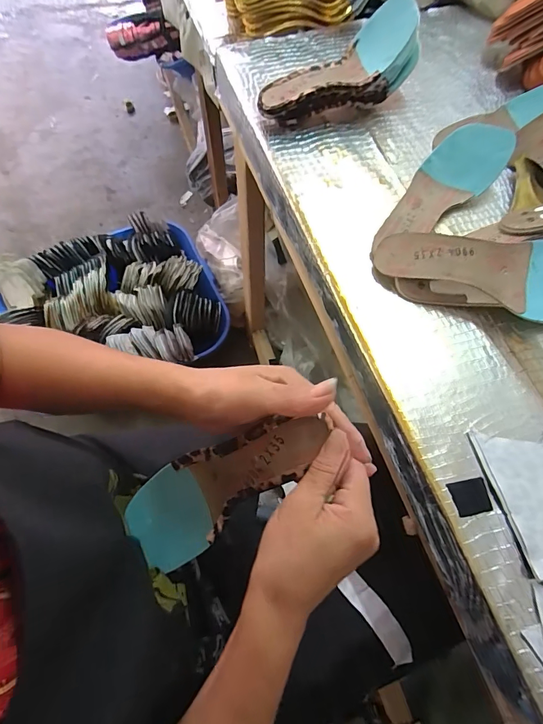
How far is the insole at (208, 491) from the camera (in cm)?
32.8
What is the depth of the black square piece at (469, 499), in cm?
32.8
